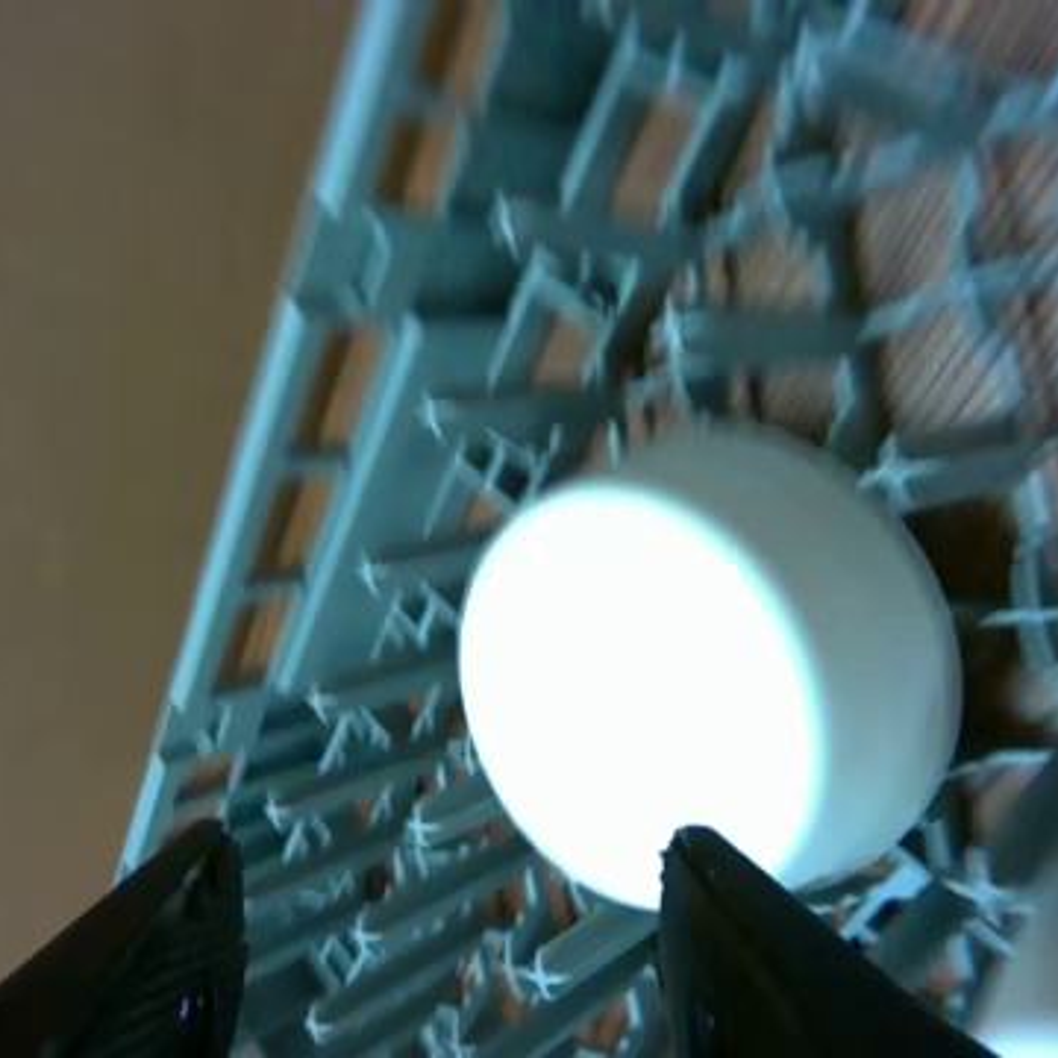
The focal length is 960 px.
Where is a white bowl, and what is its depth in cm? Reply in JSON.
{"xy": [712, 648], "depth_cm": 18.6}
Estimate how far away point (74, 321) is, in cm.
32.5
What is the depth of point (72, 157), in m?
0.291
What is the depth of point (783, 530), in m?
0.190
